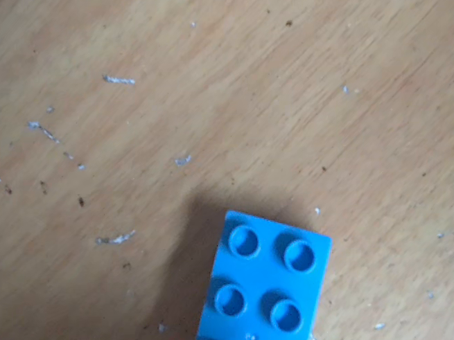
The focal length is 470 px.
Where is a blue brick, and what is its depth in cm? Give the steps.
Position in the image: (267, 277)
Edges: (202, 312), (309, 337)
Size in pixels = √((309 - 202)² + (337 - 312)²) = 110 px
Actual size ≈ 3.1 cm
Depth = focal length · actual size / size in pixels = 470 · 3.1 / 110 = 13.2 cm
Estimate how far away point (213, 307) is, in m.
0.134
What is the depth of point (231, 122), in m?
0.157
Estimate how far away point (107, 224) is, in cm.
15.6
